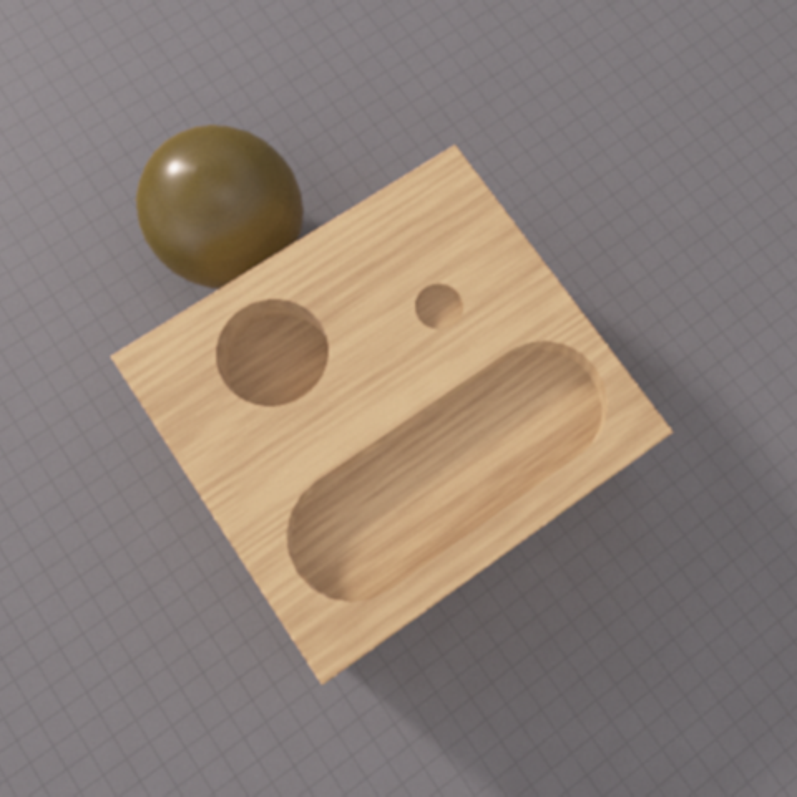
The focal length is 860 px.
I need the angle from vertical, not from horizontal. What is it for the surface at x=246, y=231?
~40 degrees

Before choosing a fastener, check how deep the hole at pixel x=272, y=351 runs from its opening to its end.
~1.9 cm

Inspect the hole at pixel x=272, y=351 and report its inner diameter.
~4.0 cm

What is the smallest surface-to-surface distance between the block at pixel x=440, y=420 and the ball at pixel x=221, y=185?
~1.4 cm

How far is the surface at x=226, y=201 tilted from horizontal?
~25 degrees

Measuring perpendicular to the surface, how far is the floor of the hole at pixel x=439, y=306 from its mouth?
~0.5 cm

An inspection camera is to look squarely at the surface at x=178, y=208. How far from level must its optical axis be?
~60 degrees

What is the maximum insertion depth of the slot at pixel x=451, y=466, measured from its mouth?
~1.2 cm

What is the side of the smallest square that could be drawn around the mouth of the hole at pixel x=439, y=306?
~1.8 cm

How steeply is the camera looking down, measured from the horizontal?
~77 degrees

